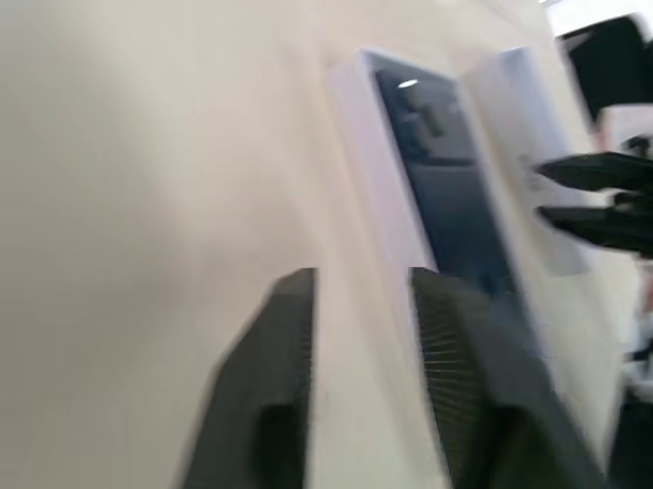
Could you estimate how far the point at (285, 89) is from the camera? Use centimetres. ~15.5 cm
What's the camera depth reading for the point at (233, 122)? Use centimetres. ~13.2 cm
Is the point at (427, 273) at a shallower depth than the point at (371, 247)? Yep
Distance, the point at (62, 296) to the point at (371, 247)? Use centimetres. ~11.0 cm
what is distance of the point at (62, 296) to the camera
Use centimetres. ~8.7 cm
